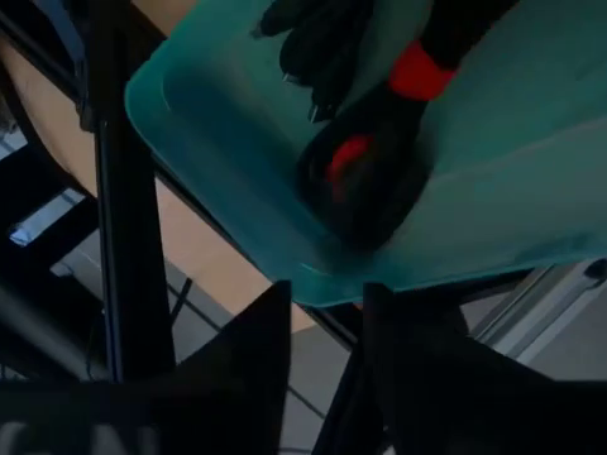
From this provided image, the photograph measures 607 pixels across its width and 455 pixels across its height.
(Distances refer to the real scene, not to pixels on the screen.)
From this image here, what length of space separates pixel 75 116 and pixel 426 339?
30.1 centimetres

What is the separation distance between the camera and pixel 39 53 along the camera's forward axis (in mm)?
240

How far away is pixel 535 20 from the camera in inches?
5.81

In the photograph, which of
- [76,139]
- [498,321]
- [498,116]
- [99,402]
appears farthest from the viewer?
[76,139]

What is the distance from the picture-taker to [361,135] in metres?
0.203

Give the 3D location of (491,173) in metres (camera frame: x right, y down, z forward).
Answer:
(0.089, -0.025, 0.195)

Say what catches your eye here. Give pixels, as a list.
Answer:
- teal tray [216, 190]

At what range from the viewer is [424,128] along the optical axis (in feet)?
0.630

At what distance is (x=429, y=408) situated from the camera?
6.7 centimetres

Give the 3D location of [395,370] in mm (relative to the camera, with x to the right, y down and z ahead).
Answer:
(18, 29, 81)

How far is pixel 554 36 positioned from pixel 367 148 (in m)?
0.086

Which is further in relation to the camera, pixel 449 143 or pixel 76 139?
pixel 76 139

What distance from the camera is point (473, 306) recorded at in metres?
0.214

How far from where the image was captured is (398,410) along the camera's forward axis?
3.18 inches

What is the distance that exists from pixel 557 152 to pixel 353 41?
0.099m

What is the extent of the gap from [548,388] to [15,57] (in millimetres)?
346

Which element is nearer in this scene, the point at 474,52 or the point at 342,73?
the point at 474,52

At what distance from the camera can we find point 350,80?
188mm
